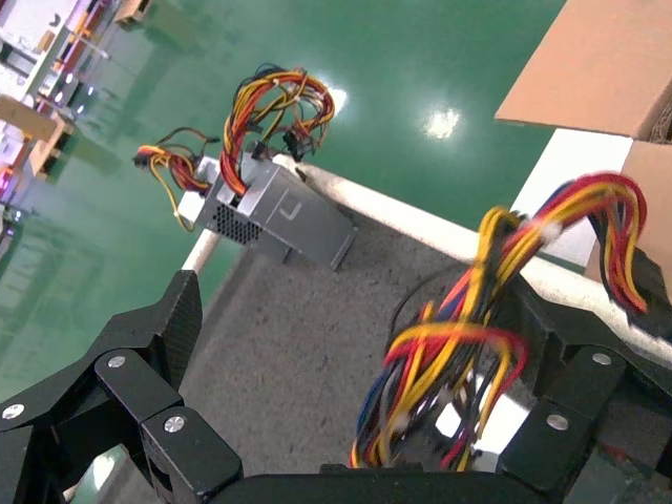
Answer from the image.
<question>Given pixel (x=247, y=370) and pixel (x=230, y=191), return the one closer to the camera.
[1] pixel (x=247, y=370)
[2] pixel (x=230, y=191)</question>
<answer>[2]</answer>
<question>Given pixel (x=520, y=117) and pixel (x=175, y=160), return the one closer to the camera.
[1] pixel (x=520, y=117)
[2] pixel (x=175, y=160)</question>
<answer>[1]</answer>
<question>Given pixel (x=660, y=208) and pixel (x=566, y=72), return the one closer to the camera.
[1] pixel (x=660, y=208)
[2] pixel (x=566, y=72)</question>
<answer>[1]</answer>
